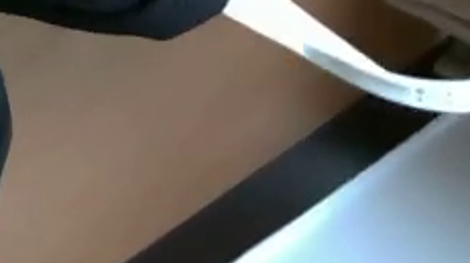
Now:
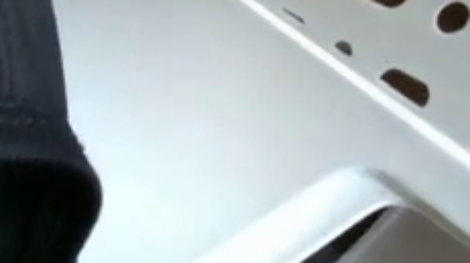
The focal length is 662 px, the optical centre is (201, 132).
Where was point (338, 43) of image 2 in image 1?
out of view
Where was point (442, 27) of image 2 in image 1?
out of view
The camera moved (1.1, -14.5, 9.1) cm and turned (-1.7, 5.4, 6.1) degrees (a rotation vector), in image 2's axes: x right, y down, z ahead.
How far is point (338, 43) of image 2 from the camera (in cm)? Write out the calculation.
In image 1: out of view, so can't triangulate
Depth: about 28.0 cm
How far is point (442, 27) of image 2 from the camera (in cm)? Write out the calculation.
In image 1: out of view, so can't triangulate
Depth: about 25.3 cm
